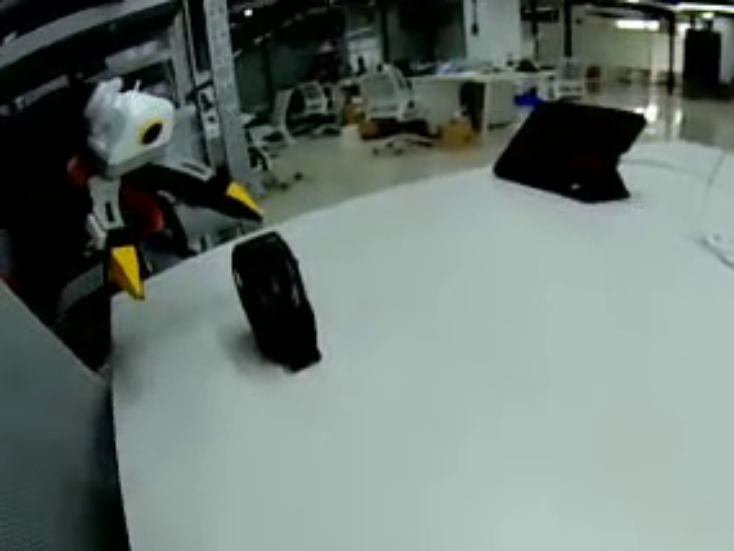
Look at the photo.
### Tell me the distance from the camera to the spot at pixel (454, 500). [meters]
0.251

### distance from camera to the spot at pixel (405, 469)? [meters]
0.282

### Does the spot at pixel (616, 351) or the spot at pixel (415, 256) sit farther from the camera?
spot at pixel (415, 256)

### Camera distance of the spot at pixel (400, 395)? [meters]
0.345

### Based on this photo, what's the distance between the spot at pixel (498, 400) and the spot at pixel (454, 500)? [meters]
0.085

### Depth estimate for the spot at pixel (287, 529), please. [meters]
0.262

